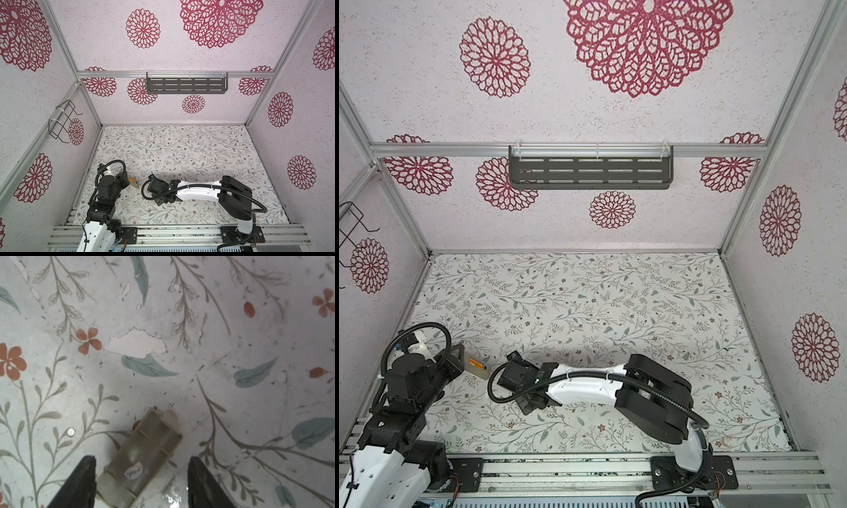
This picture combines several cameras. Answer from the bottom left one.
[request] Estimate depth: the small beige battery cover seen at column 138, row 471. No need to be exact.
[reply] 110mm
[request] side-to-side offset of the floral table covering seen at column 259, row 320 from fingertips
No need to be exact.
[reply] right: 67mm
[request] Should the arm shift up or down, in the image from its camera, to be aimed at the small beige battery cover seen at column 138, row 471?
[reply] down
